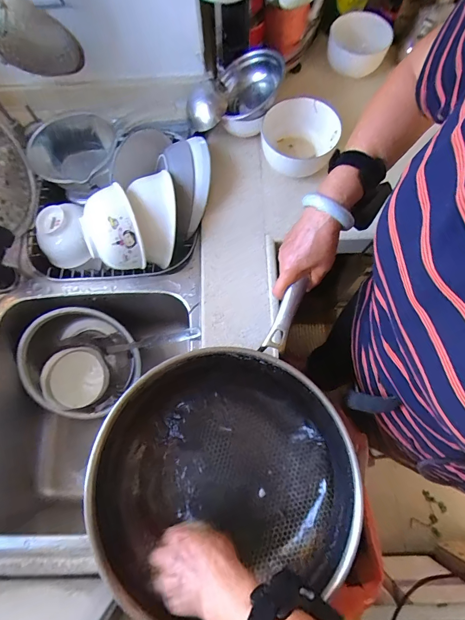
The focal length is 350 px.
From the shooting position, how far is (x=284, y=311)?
0.472 metres

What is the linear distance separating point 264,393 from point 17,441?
22.91 inches

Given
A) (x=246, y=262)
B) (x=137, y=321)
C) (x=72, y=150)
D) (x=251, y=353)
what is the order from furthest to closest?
(x=137, y=321) → (x=72, y=150) → (x=246, y=262) → (x=251, y=353)

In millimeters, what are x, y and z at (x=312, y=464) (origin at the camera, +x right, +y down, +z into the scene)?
(111, 214, 478)

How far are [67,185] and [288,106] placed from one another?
0.432 metres

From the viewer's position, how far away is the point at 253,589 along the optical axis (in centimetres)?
30.3

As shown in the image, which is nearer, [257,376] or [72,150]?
[257,376]

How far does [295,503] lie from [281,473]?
4.0 cm

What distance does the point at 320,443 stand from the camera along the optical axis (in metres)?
0.476

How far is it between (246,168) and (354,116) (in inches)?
11.12

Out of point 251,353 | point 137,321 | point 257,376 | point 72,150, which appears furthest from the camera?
point 137,321

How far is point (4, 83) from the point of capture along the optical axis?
653 millimetres

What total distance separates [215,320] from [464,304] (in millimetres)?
396

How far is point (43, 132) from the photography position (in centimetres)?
65.1

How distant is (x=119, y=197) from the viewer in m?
0.555

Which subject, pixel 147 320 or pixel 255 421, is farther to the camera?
pixel 147 320

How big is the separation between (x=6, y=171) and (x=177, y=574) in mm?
698

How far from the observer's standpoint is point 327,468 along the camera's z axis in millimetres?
465

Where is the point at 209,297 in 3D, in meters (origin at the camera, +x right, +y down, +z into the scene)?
(-0.039, -0.022, 0.587)

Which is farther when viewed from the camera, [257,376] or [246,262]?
[246,262]

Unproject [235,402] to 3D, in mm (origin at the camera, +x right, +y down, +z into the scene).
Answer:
(5, 139, 518)

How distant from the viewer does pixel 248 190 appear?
65.2 cm

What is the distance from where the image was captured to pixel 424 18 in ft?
2.164
